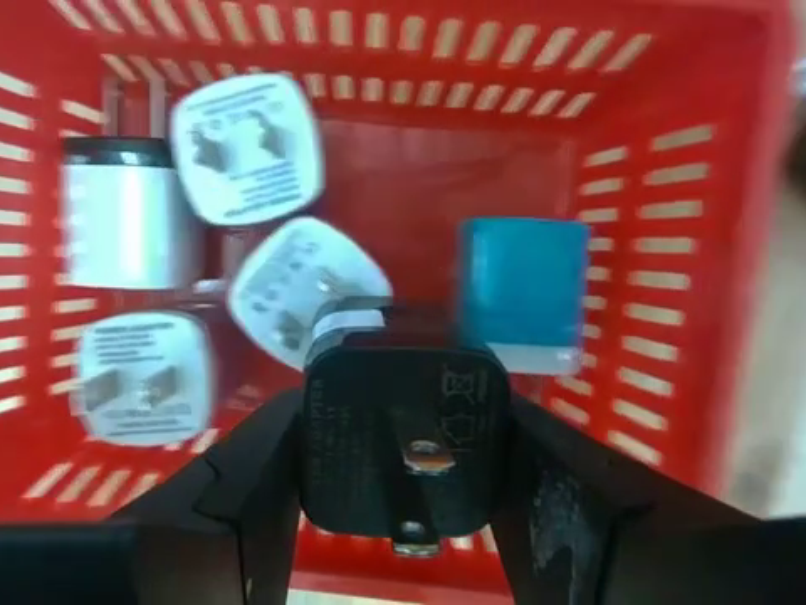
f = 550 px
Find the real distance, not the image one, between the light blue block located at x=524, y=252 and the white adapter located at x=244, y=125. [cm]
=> 6.6cm
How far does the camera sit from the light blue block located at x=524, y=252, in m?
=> 0.119m
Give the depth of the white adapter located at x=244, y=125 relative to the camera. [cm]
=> 11.2cm
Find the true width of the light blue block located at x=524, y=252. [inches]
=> 1.0in
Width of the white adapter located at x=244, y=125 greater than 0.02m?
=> yes
